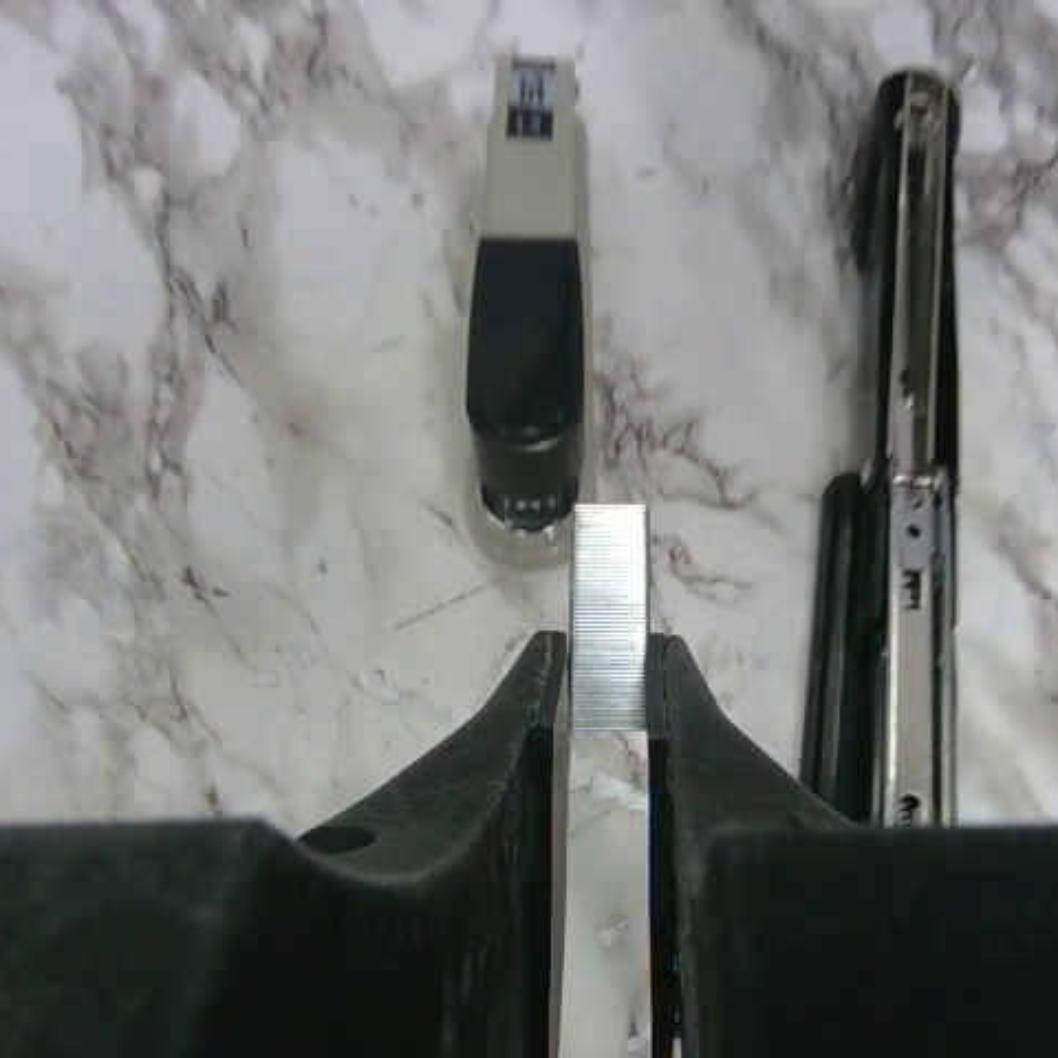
Taking its longest dimension, the silver staple strip measures about 3.6cm.
Width-wise, the silver staple strip comes in at 1.1cm.
Looking through the camera, the silver staple strip is about 14.6cm away.
